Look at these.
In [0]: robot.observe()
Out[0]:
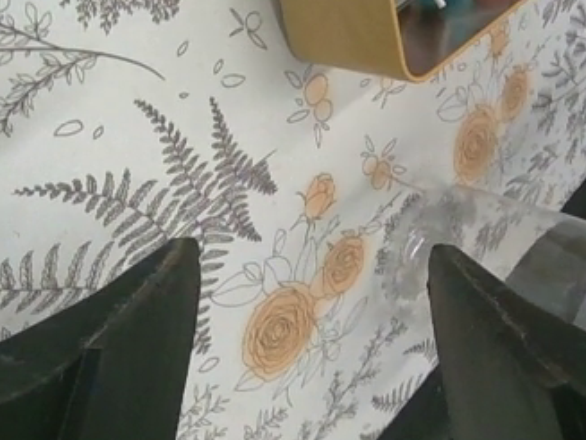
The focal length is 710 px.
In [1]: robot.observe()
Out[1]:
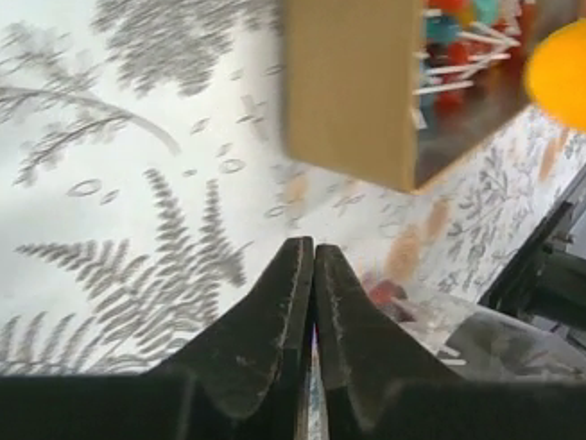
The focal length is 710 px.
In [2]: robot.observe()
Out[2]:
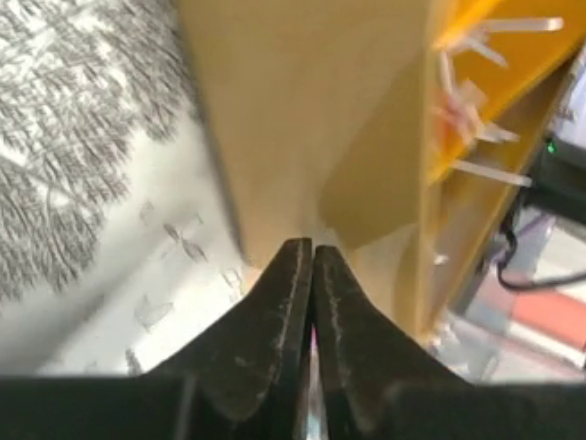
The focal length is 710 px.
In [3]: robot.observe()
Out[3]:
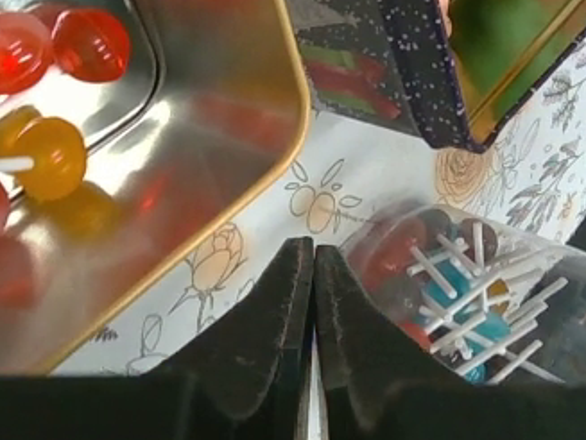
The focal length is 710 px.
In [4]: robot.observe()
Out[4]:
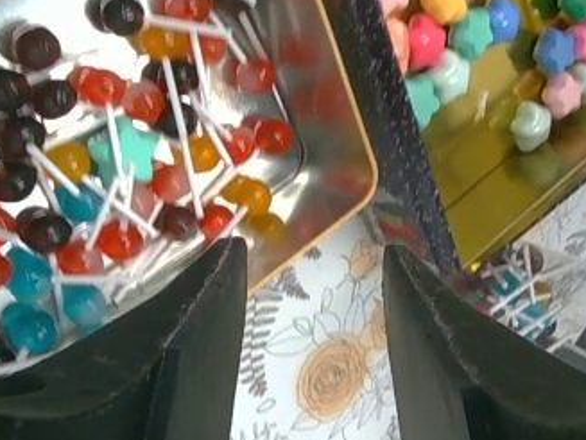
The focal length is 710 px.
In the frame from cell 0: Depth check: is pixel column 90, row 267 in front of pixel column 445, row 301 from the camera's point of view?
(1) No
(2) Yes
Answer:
1
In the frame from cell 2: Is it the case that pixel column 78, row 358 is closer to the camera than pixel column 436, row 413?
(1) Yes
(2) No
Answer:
2
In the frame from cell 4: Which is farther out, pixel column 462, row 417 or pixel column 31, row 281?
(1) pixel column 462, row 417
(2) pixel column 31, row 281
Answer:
2
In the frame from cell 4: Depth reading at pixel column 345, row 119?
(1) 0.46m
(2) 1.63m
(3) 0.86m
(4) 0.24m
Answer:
4
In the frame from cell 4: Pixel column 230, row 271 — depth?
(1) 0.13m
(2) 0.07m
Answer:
1
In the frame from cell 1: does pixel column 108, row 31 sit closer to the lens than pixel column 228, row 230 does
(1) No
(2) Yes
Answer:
2
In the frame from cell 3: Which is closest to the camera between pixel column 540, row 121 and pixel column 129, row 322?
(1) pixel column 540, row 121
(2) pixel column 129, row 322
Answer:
2
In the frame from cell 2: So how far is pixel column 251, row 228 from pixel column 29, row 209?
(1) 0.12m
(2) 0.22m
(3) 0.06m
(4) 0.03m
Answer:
3
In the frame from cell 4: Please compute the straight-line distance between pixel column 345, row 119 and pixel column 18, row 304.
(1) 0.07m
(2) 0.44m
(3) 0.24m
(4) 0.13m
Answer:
4
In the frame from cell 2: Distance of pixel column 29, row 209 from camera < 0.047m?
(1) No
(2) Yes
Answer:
1
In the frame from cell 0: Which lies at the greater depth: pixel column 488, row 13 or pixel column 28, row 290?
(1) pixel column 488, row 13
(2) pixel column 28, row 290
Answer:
1
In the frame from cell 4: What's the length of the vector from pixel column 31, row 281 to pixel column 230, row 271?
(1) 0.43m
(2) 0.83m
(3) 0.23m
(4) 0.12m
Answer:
4
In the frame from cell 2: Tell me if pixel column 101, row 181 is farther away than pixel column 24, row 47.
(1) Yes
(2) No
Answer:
1
